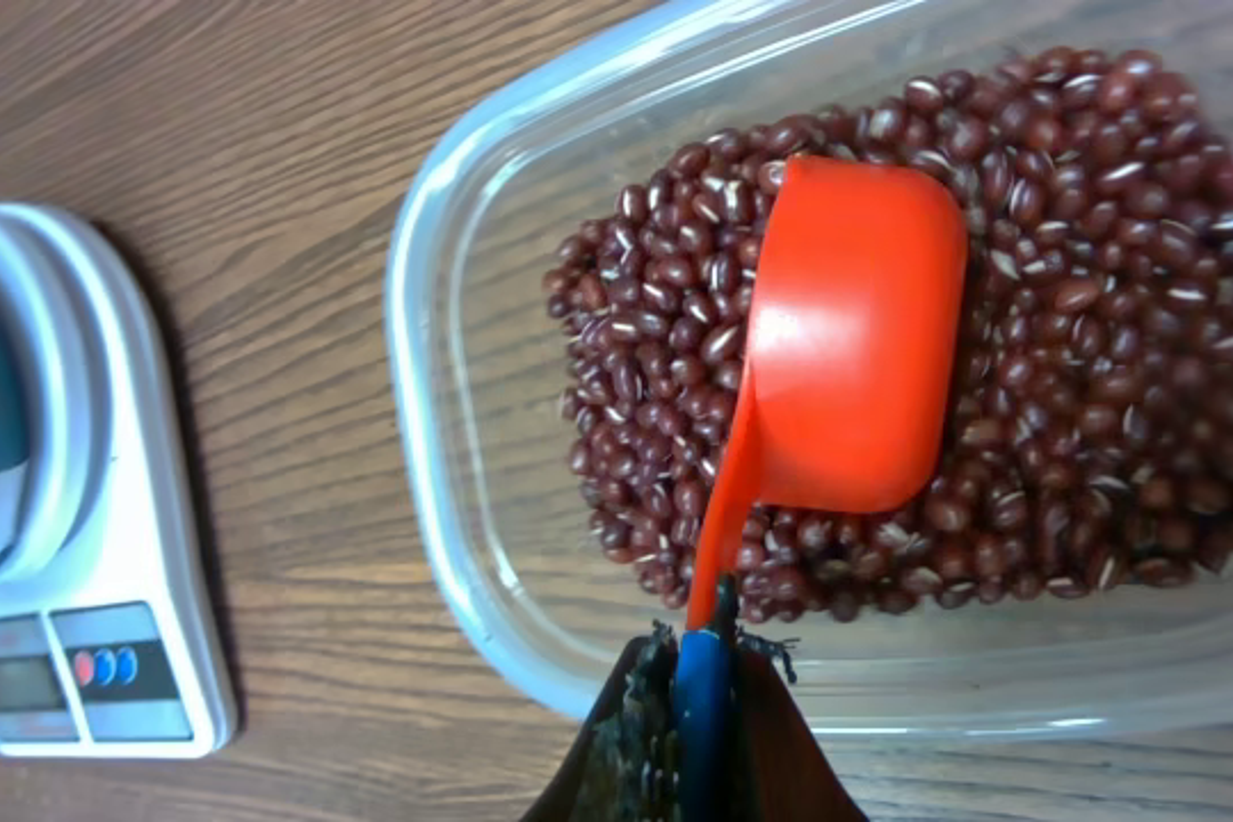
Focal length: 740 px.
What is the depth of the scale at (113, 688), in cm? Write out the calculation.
Actual span: about 19.6 cm
Opposite edges: (115, 252), (115, 756)
Span in the image = 756 - 252 = 504 px
Distance = focal length * actual span / span in the image = 740 * 19.6 / 504 = 28.8 cm
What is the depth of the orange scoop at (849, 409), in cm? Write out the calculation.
Actual span: about 3.1 cm
Opposite edges: (741, 386), (940, 429)
Span in the image = sqrt((940 - 741)^2 + (429 - 386)^2) = 204 px
Distance = focal length * actual span / span in the image = 740 * 3.1 / 204 = 11.2 cm
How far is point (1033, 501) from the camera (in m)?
0.13
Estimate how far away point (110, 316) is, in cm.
26.3
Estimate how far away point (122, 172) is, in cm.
29.2
